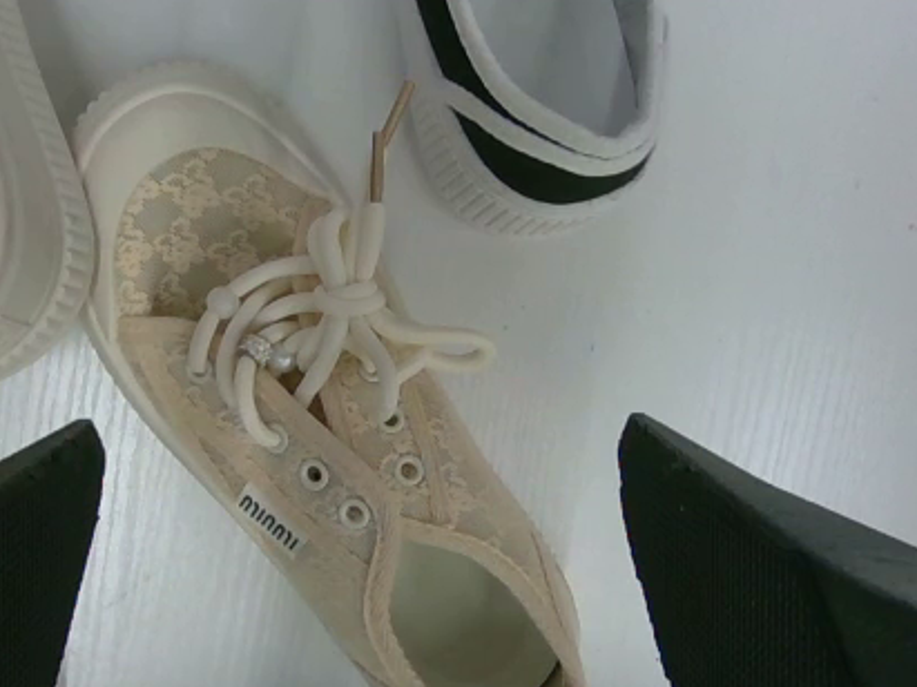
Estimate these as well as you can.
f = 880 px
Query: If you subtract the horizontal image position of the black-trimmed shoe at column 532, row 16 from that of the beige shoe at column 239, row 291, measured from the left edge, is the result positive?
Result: no
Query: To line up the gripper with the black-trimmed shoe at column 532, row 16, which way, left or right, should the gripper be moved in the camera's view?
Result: right
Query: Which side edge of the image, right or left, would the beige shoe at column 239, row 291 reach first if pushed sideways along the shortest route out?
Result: left
